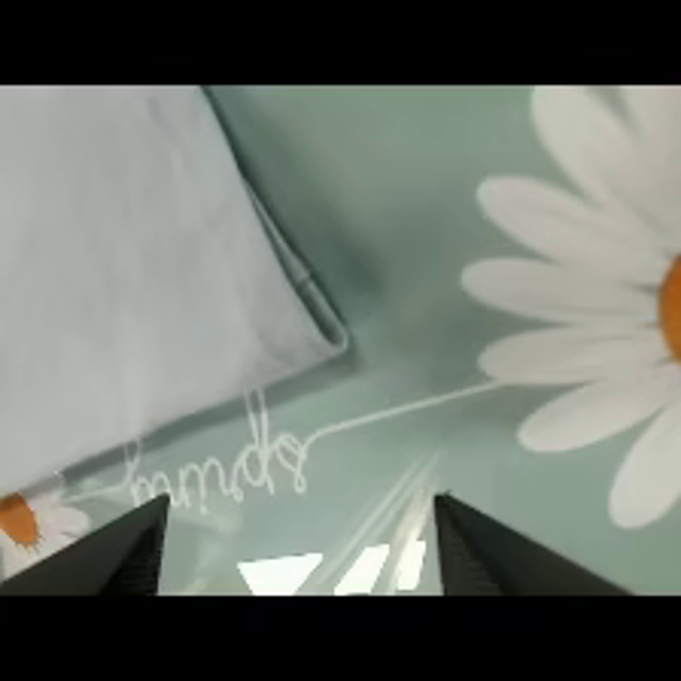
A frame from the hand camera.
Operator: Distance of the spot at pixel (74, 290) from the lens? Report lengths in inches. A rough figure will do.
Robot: 10in
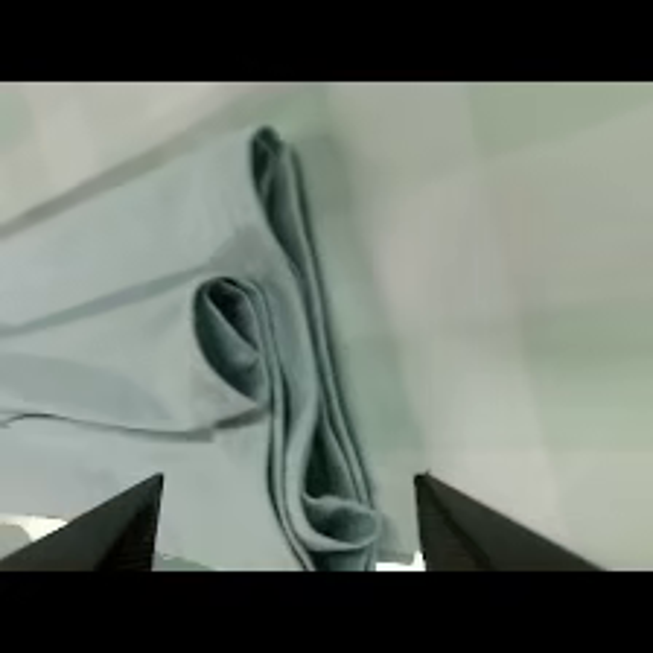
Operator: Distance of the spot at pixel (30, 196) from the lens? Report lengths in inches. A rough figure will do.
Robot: 14in
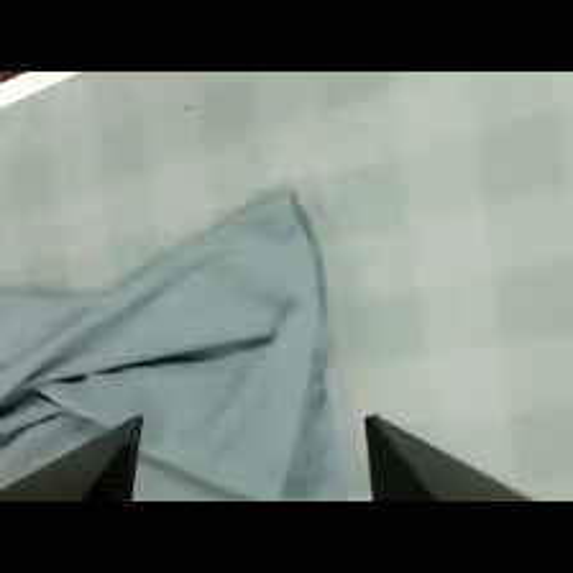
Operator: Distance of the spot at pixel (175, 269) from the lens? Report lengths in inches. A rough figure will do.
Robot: 16in
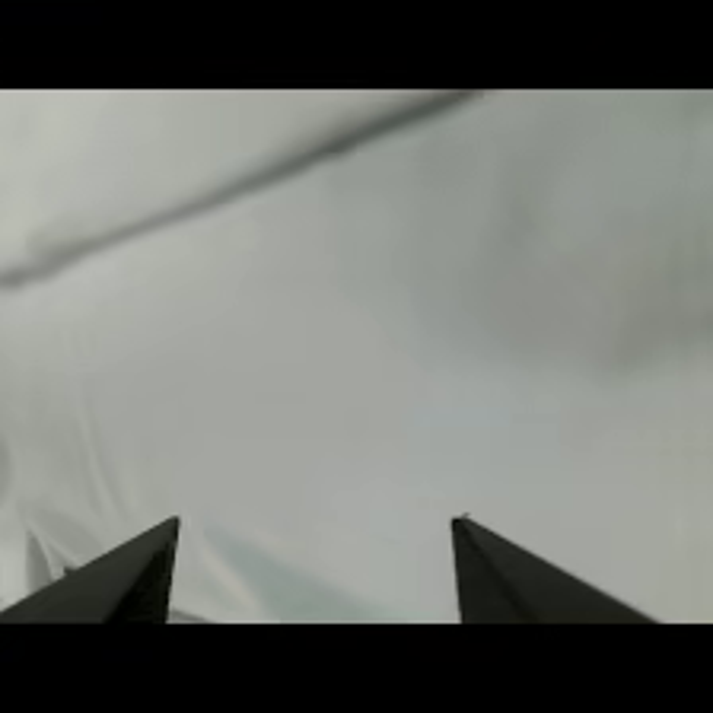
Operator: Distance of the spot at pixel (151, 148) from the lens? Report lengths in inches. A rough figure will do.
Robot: 13in
